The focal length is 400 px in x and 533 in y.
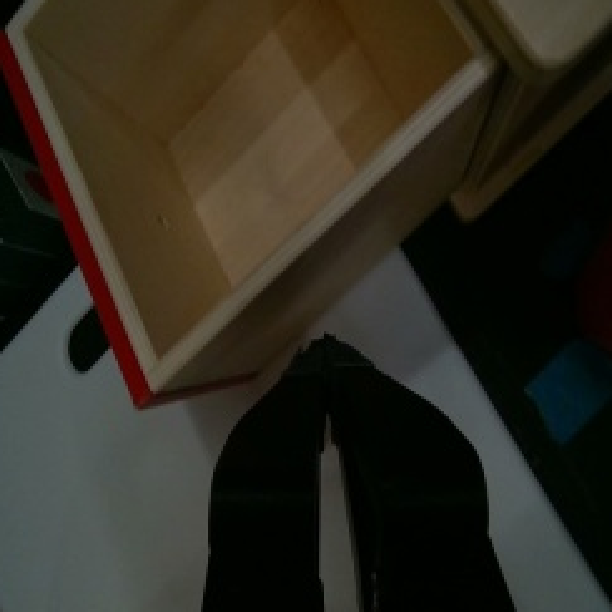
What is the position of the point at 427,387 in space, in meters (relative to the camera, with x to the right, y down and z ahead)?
(0.058, 0.029, 0.188)

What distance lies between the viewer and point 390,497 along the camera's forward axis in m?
0.071

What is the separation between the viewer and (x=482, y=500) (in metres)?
0.071

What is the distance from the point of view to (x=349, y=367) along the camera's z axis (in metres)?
0.114

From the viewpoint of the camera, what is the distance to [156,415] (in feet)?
0.730

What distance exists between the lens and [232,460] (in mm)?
76

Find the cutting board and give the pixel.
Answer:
[109, 517]

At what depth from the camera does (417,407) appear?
9.1 cm

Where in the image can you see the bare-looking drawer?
(359, 229)

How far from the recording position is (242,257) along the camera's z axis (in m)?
0.215

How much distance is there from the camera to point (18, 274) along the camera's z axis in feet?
0.798
